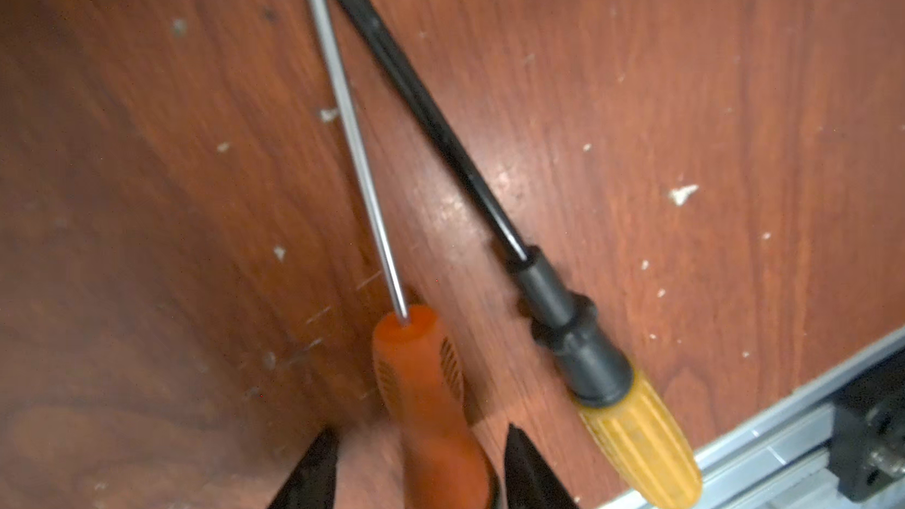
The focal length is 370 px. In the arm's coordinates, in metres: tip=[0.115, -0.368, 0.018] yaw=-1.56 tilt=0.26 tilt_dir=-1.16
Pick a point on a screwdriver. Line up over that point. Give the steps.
Screwdriver: pixel (622, 409)
Spot straight below the gripper: (422, 444)
Offset right in the image ≈ 0.051 m
Offset up in the image ≈ 0.007 m
Image right, in the arm's axes = (cos(yaw), sin(yaw)) = (cos(-1.56), sin(-1.56)) = (0.011, -1.000)
Image up, in the arm's axes = (-sin(yaw), cos(yaw)) = (1.000, 0.011)
Move = offset right × image right + offset up × image up = 0.051 × (0.011, -1.000) + 0.007 × (1.000, 0.011) = (0.008, -0.051) m
New position = tip + move = (0.115, -0.368) + (0.008, -0.051) = (0.123, -0.419) m
Length of the move = √(0.008² + (-0.051)²) = 0.052 m
Lined up before the move (within 0.02 m)? 0.052 ≥ 0.02, so no
